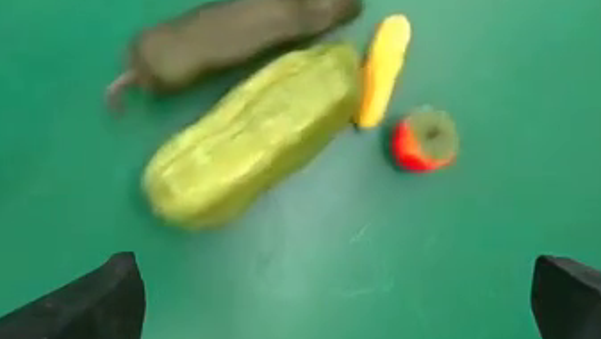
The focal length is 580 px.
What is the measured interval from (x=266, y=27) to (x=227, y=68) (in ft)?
0.088

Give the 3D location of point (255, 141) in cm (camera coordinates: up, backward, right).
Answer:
(1.2, -25.5, -2.0)

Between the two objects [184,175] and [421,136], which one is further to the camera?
[421,136]

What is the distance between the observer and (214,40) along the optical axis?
0.266 metres

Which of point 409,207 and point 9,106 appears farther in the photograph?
point 409,207

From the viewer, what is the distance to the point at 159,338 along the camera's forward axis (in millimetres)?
278

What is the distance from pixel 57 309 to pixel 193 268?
0.681 ft

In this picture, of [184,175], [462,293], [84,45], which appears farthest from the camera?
[462,293]

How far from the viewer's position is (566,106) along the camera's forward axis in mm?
344

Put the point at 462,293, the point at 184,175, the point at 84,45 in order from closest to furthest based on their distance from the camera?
1. the point at 184,175
2. the point at 84,45
3. the point at 462,293

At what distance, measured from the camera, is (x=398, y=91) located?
320 millimetres

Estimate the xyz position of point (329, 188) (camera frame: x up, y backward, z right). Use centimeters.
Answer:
(-1.0, -30.5, 1.5)

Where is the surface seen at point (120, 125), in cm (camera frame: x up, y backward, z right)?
(2.1, -28.3, -8.9)

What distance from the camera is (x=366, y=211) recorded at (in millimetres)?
309

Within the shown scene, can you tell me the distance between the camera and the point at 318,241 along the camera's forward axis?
30.1 centimetres

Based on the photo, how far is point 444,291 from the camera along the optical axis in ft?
1.034

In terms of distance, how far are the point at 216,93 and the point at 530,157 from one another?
0.600 ft

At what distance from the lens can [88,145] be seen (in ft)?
0.913

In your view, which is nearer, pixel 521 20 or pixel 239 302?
pixel 239 302

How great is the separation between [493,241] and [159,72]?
202mm

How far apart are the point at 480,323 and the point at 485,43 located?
0.159 m

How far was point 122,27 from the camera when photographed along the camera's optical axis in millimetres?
287

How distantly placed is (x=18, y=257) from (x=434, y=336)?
21.4 centimetres
